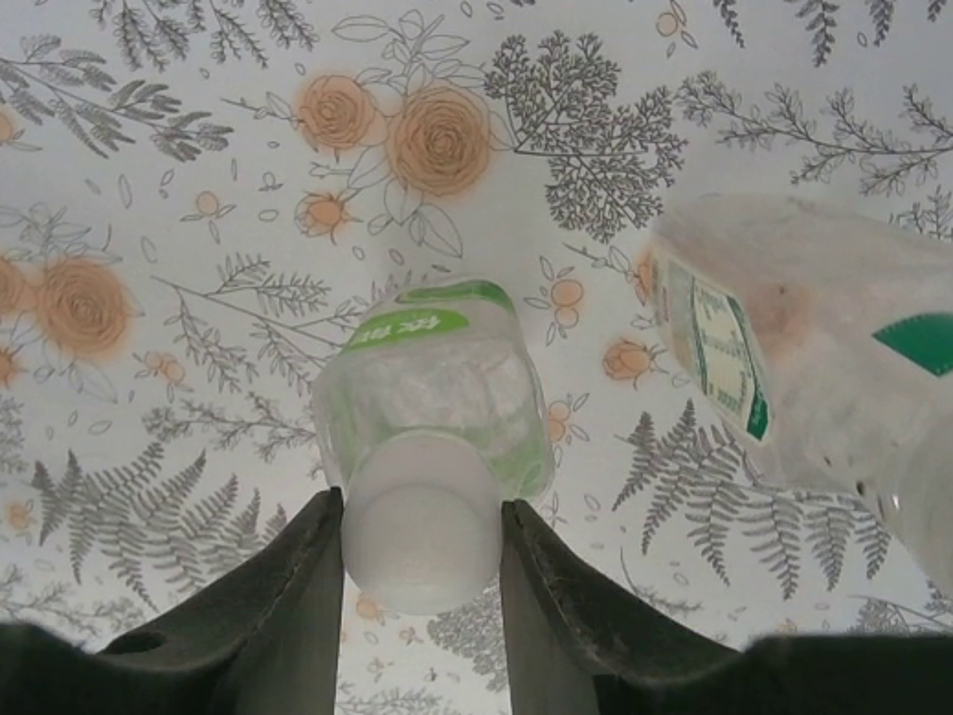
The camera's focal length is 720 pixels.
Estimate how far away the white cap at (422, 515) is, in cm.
14.2
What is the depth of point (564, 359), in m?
0.307
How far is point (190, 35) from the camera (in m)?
0.273
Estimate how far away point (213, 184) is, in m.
0.293
